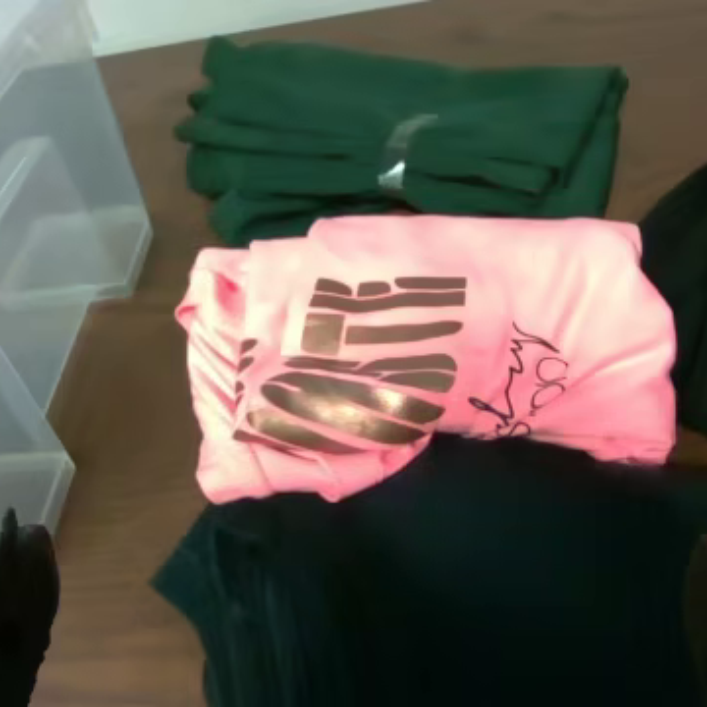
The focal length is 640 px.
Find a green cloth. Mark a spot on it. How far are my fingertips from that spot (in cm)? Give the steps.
Where the fingertips would meet: pixel (368, 584), depth: about 9.5 cm
Green cloth: pixel (303, 107), depth: about 37.2 cm
Forward = object depth - fingertip depth = 37.2 - 9.5 = 27.7 cm
Right of the fingertips: about -3.8 cm
Down from the fingertips: about -17.7 cm
Total distance = sqrt(forward^2 + right^2 + down^2) = sqrt(27.7^2 + (-3.8)^2 + (-17.7)^2) = 33.1 cm
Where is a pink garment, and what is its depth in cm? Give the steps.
Pixel: (395, 326)
Opposite edges: (192, 375), (670, 320)
Apparent size = sqrt((670 - 192)^2 + (375 - 320)^2) = 481 px
Real size: about 17.9 cm
Depth = focal length * real size / apparent size = 640 * 17.9 / 481 = 23.8 cm
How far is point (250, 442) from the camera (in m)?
0.225
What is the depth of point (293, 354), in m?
0.244
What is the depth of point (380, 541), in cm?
20.7
